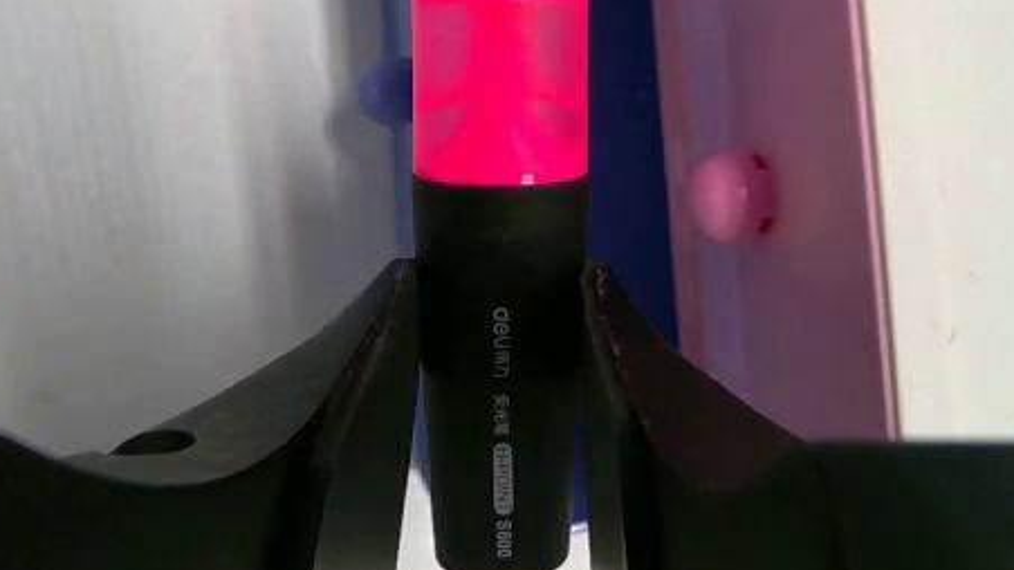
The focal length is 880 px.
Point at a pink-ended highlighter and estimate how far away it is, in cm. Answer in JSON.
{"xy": [501, 25], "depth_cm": 12.2}
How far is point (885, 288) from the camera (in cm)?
13.3
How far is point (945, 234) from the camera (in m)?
0.13
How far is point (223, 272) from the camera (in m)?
0.26
